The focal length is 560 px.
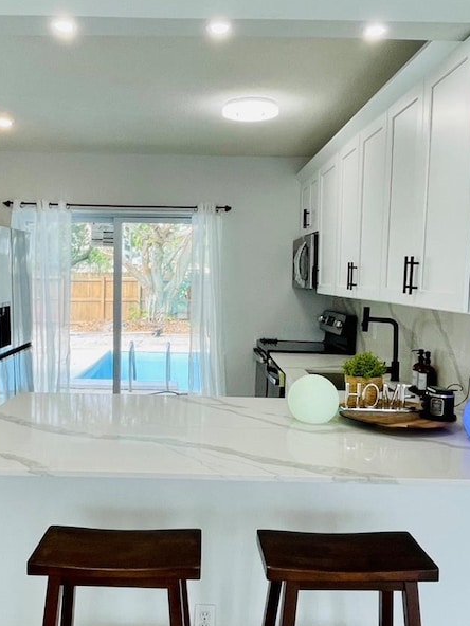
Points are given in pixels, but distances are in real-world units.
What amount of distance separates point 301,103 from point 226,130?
29.9 inches

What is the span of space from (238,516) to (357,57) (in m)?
2.04

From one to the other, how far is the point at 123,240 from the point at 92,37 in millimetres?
2455

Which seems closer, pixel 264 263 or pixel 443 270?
pixel 443 270

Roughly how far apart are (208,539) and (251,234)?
3189 millimetres

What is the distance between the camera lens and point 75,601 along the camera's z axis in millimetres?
1900

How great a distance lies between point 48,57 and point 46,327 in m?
2.42

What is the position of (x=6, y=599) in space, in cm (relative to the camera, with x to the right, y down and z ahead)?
(-78, 99, 187)

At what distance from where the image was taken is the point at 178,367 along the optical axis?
4.77 metres

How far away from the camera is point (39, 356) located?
14.8ft

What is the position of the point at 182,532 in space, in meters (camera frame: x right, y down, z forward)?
(-0.16, 0.65, 1.66)

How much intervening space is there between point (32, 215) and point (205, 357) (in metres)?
1.85

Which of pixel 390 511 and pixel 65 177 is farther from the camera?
pixel 65 177

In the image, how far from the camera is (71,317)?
4.65 meters

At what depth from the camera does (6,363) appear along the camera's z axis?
407 centimetres

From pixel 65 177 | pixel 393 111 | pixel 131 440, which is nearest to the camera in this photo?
pixel 131 440

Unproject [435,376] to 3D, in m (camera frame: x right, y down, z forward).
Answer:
(0.97, 0.31, 2.81)

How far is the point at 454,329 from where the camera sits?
268cm

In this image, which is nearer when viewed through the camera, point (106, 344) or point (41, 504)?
point (41, 504)

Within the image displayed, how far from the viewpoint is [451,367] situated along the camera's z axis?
2694 mm

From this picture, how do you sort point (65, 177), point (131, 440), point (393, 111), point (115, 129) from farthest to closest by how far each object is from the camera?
point (65, 177) → point (115, 129) → point (393, 111) → point (131, 440)

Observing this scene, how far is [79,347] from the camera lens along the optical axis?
471cm

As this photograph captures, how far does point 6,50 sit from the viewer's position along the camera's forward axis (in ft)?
8.13
